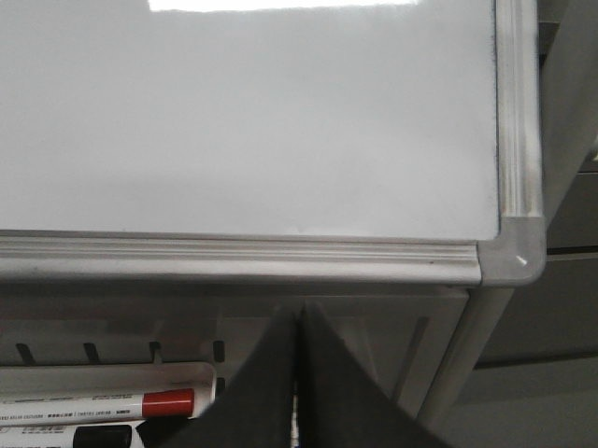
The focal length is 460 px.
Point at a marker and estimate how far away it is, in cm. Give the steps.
Position in the image: (59, 410)
Endpoints: (96, 395), (97, 421)
Size in pixels = √((97 − 96)² + (421 − 395)²) = 26 px
Actual size ≈ 1.6 cm
Depth = focal length × actual size / size in pixels = 460 × 1.6 / 26 = 28.3 cm
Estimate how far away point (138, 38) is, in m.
0.198
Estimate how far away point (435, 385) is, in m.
0.324
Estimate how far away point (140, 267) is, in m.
0.189
